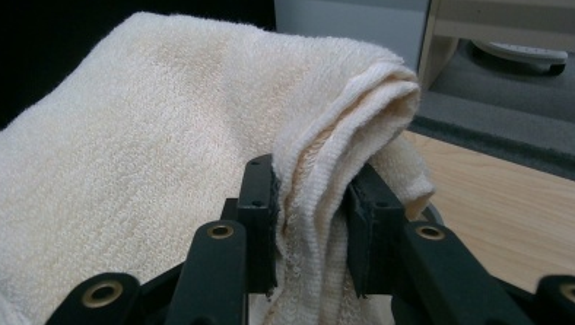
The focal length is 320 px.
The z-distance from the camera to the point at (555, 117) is 49.4in.
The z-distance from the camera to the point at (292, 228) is 3.3in.
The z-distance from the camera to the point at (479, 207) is 13.0in.
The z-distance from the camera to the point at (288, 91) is 3.6in.
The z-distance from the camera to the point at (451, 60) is 64.6in.
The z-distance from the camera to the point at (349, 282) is 3.4in.
